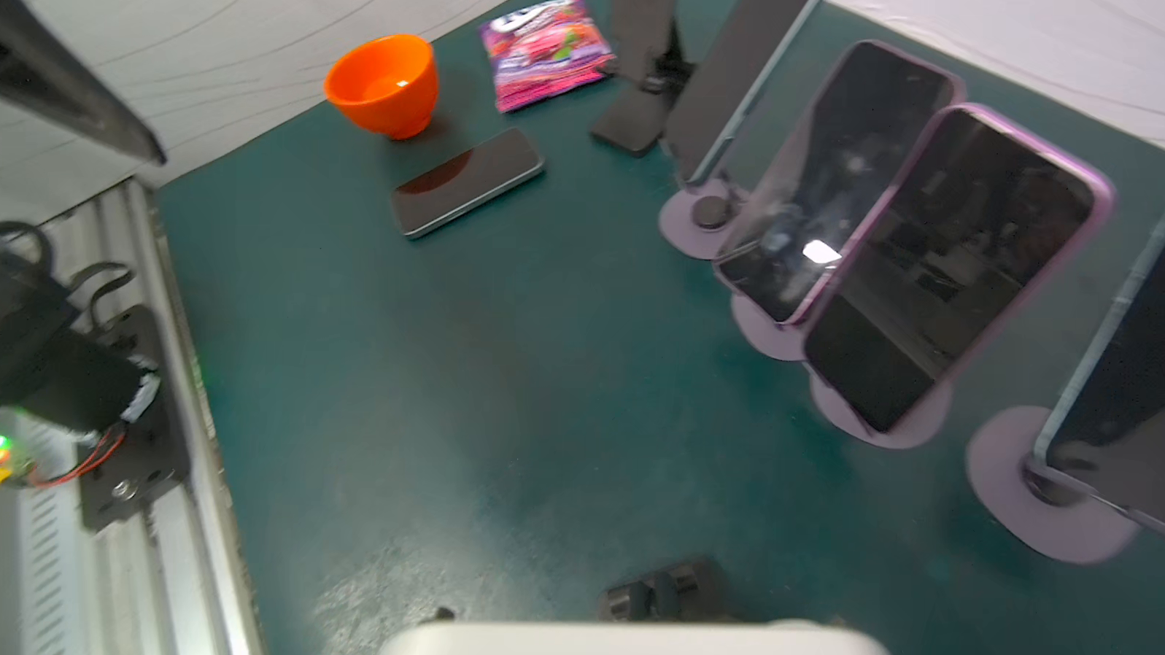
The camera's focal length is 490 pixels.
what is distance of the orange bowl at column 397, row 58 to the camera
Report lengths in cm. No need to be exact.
53 centimeters.

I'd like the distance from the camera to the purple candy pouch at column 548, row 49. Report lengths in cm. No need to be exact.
53 centimeters.

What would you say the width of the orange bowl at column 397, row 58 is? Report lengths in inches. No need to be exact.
5 inches.

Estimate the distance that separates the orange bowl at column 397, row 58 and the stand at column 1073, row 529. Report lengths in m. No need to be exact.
0.68 meters.

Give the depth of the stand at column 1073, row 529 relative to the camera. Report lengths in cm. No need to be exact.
27 centimeters.

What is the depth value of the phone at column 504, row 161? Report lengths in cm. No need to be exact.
48 centimeters.

